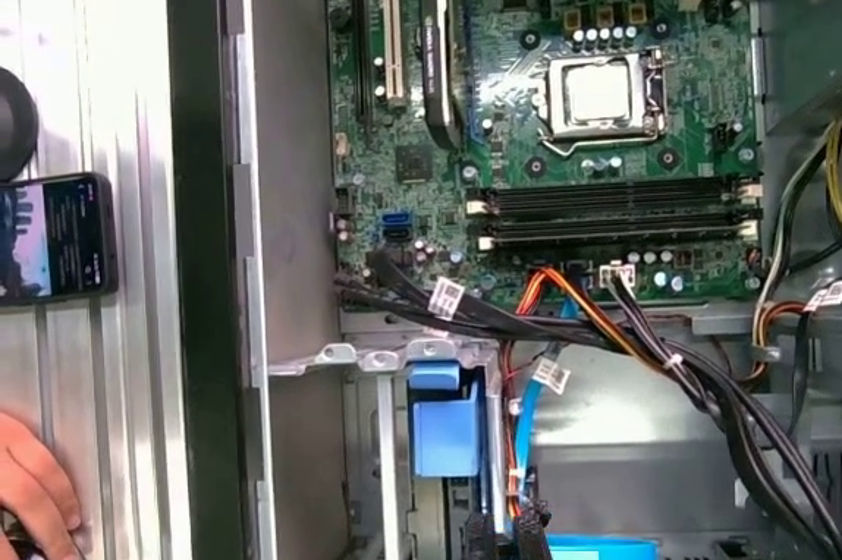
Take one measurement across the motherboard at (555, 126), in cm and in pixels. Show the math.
Real size ≈ 24.3 cm
Opposite edges: (335, 131), (756, 122)
Size in the image = √((756 - 335)² + (131 - 122)²) = 421 px
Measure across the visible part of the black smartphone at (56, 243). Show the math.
Real size ≈ 7.8 cm
Opposite edges: (53, 177), (59, 299)
Size in the image = √((59 - 53)² + (299 - 177)²) = 122 px
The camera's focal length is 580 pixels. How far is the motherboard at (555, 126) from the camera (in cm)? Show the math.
Distance = focal length · real size / size in the image = 580 · 24.3 / 421 = 33.5 cm
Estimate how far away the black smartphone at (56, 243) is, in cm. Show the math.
Distance = focal length · real size / size in the image = 580 · 7.8 / 122 = 37.1 cm
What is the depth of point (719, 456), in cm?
34.4
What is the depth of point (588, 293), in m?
0.328
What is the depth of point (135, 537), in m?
0.380
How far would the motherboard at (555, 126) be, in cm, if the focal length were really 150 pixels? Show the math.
Distance = focal length · real size / size in the image = 150 · 24.3 / 421 = 8.7 cm
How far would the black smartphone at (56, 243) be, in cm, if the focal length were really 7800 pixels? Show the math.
Distance = focal length · real size / size in the image = 7800 · 7.8 / 122 = 498.7 cm
